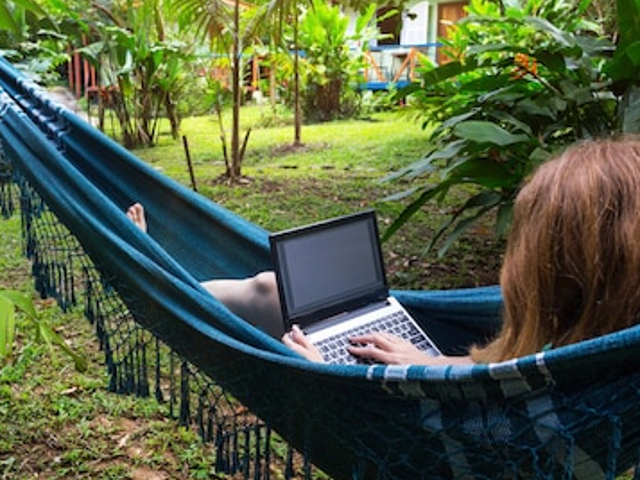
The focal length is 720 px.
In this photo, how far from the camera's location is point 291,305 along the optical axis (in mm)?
1247

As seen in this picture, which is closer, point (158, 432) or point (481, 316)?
point (481, 316)

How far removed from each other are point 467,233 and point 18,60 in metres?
3.92

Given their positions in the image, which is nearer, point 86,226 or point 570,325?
point 570,325

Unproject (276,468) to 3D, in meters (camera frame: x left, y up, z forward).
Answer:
(0.10, -0.54, 1.72)

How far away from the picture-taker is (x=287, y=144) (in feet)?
21.8

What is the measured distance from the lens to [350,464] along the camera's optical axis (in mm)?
1112

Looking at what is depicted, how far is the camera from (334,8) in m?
8.26

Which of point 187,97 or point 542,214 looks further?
point 187,97

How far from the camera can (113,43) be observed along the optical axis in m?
6.13

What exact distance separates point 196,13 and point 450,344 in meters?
3.91

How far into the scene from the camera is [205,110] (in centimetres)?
972

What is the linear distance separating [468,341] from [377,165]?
398cm

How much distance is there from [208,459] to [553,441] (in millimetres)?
1091

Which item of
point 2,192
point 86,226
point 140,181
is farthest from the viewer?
point 2,192

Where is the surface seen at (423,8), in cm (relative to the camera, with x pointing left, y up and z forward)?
(-176, 398, 1251)

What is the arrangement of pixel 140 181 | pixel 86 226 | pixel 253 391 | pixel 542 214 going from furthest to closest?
pixel 140 181
pixel 86 226
pixel 253 391
pixel 542 214

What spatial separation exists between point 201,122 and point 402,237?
583 cm

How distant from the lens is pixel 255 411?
119cm

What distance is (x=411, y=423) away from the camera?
0.94 metres

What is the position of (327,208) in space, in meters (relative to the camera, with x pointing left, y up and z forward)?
(-0.03, 0.17, 4.00)

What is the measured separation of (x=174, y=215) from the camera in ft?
5.69

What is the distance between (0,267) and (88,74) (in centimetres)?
543
